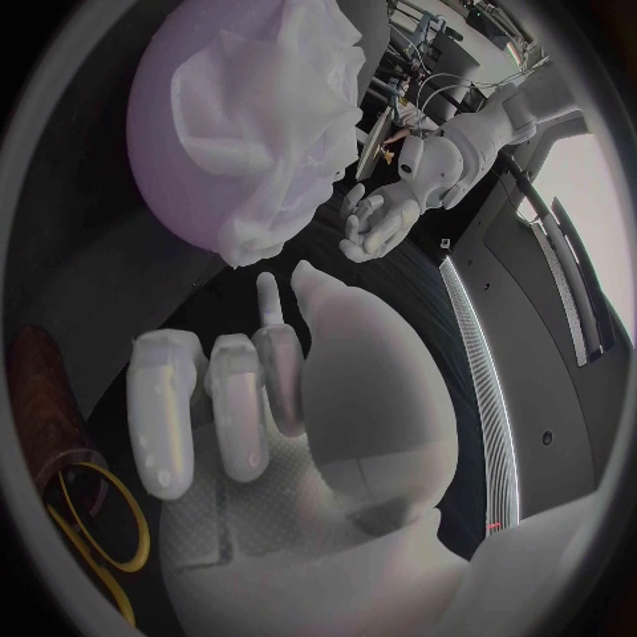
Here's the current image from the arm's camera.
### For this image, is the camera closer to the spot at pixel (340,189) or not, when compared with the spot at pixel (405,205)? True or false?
False

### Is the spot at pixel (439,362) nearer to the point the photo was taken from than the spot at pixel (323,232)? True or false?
True

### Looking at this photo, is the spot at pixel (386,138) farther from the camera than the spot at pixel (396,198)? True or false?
True

